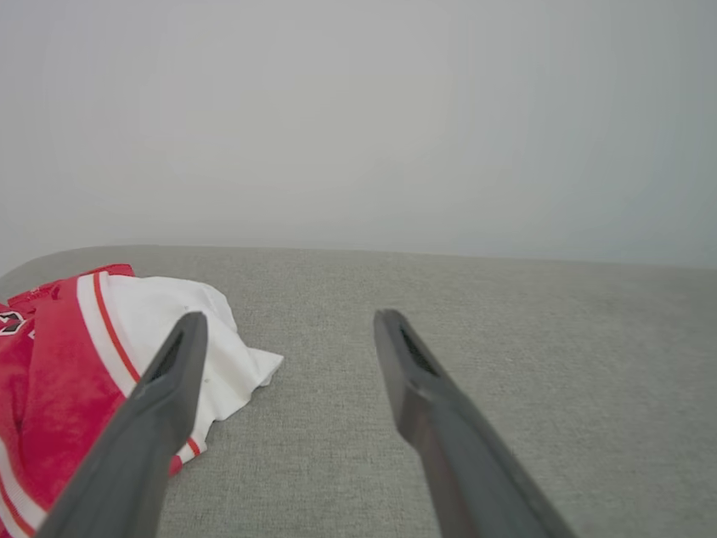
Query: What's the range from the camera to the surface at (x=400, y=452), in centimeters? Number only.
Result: 23.9
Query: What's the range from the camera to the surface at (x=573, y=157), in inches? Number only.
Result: 22.6
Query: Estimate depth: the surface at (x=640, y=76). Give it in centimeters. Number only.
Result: 53.2
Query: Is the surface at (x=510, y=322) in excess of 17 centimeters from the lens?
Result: Yes.
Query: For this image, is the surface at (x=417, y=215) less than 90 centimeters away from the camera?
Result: Yes.
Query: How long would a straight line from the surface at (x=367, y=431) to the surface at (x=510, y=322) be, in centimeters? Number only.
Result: 16.3
